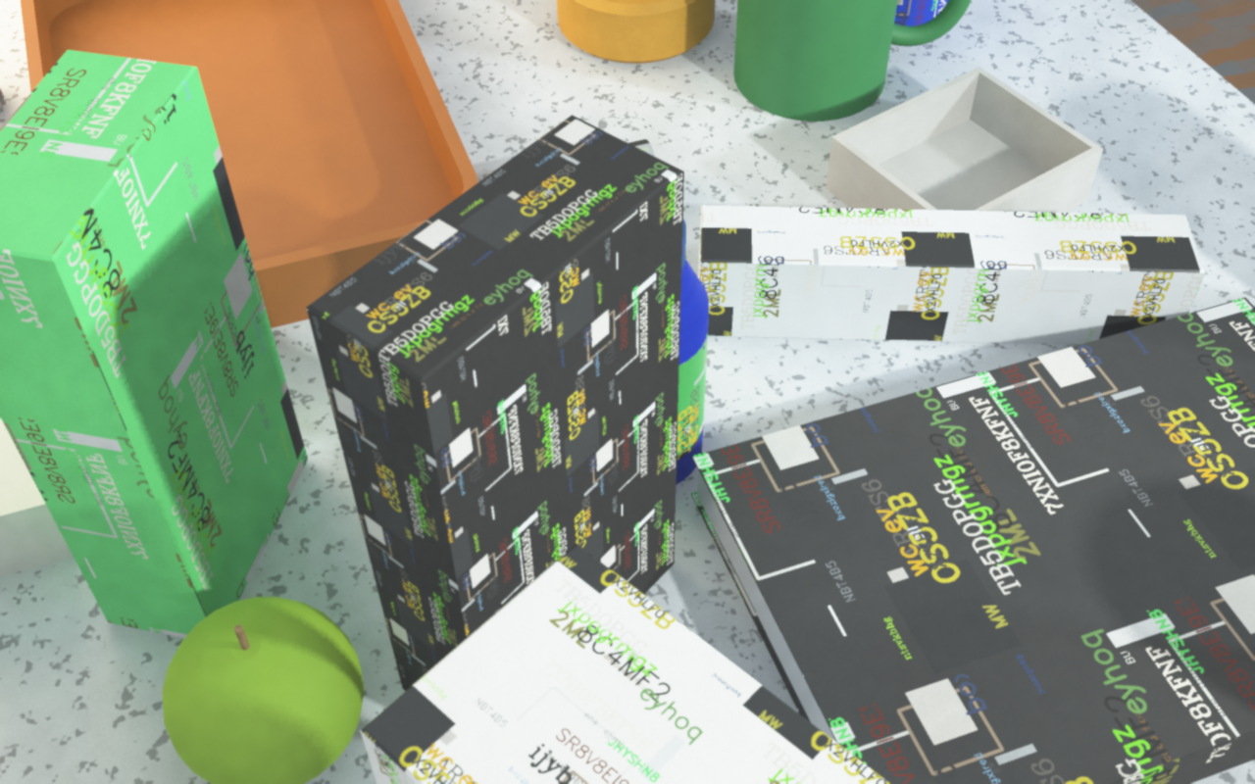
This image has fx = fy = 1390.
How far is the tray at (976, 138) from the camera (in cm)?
62.2
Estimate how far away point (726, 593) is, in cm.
50.0
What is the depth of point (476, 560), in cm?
38.6
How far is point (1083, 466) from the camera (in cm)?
50.8
